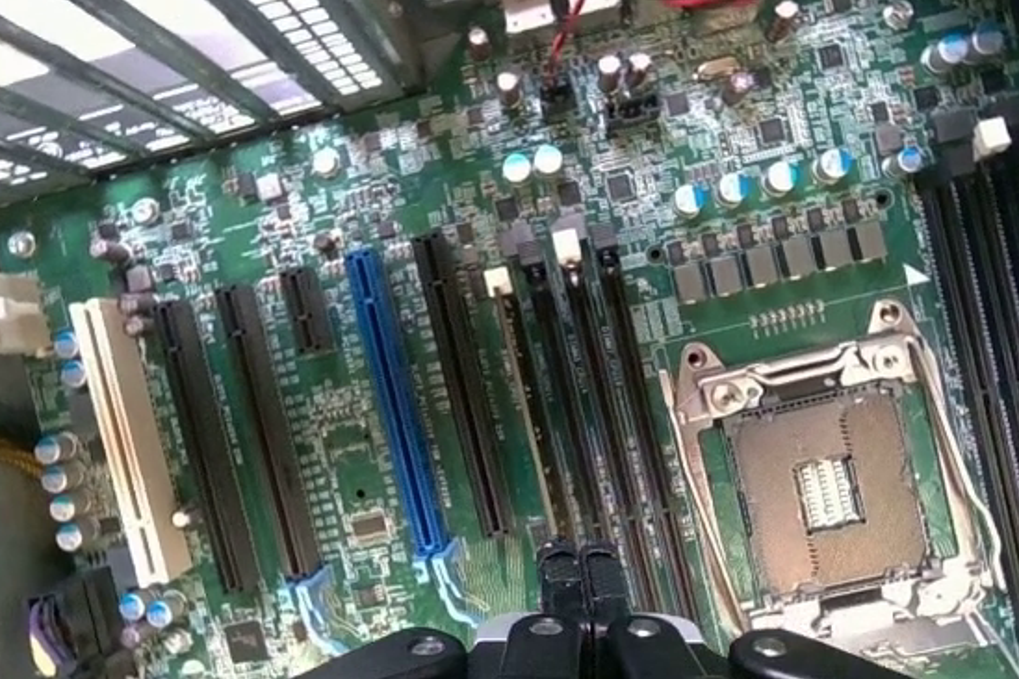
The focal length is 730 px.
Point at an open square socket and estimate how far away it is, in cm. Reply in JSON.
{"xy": [828, 486], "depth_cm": 21.1}
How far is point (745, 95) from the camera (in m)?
0.207
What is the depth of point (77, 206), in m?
0.224
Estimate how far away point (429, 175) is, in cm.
21.7
